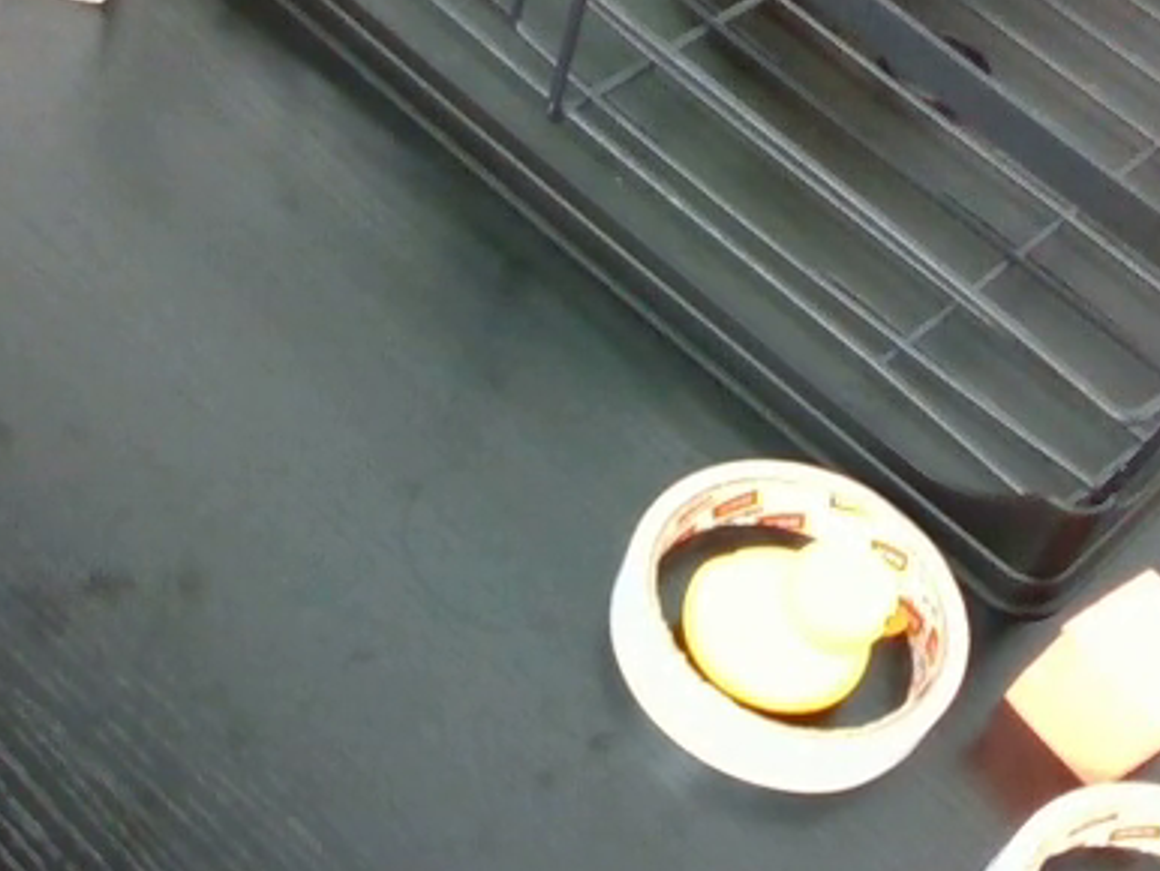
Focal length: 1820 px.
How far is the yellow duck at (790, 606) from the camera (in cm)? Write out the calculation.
Physical size ~ 4.6 cm
Edge pixels: (782, 547), (805, 713)
Size in the image = sqrt((805 - 782)**2 + (713 - 547)**2) = 168 px
Distance = focal length * physical size / size in the image = 1820 * 4.6 / 168 = 49.8 cm
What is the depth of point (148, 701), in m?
0.45
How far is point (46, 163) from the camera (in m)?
0.54
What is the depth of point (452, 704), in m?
0.47
